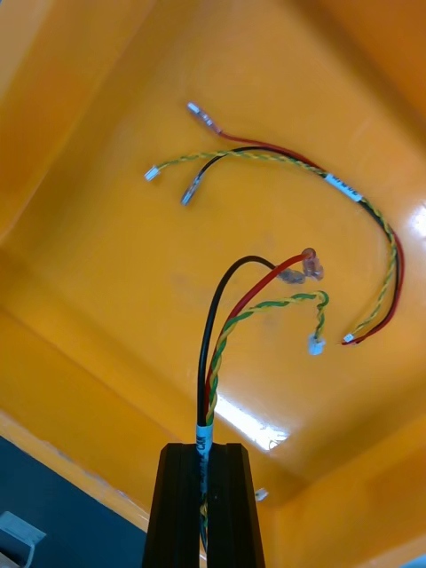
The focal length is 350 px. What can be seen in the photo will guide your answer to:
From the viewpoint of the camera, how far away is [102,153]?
0.203 meters

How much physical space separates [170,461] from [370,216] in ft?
0.568

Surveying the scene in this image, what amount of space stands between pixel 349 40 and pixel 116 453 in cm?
28.0

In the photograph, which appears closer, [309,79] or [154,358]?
[309,79]

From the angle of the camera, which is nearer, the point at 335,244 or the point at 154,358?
the point at 335,244

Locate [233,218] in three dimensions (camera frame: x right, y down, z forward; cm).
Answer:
(1.7, -3.9, 20.9)

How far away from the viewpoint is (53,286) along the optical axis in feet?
0.789

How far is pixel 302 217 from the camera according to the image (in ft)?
0.672

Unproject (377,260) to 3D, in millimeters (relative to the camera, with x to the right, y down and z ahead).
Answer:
(104, -14, 210)

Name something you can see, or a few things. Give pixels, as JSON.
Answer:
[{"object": "cable", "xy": [218, 356]}]

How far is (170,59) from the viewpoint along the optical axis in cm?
18.1

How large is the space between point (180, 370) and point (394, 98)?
0.693 feet

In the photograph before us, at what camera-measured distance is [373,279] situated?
0.704 ft

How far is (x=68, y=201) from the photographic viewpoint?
0.216m

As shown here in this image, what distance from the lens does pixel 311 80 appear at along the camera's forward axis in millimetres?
179

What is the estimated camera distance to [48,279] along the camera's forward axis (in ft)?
0.783

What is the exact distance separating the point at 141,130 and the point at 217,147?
0.145ft

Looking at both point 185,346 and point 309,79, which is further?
point 185,346
